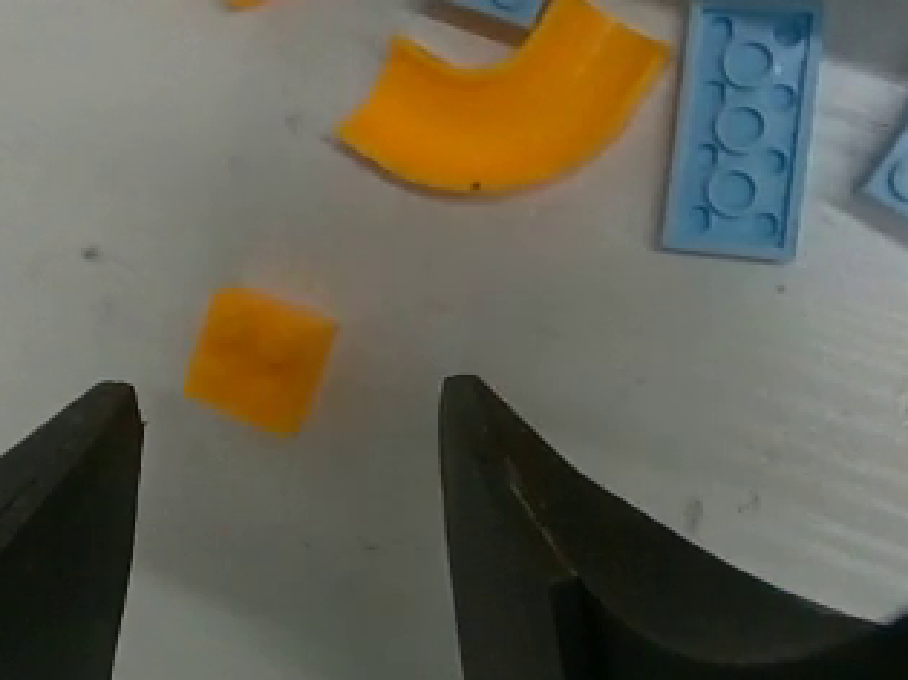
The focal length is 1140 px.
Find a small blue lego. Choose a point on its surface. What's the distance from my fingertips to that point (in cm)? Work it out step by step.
Where the fingertips would meet: at (288, 403), depth ≈ 14.9 cm
Small blue lego: at (756, 47), depth ≈ 14.1 cm
Forward = object depth - fingertip depth = 14.1 - 14.9 = -0.8 cm
Right of the fingertips ≈ 5.8 cm
Down from the fingertips ≈ -4.5 cm
Total distance = √(forward² + right² + down²) = √((-0.8)² + 5.8² + (-4.5)²) = 7.4 cm
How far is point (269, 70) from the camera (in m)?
0.164
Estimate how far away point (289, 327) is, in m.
0.159
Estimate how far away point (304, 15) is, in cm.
16.2
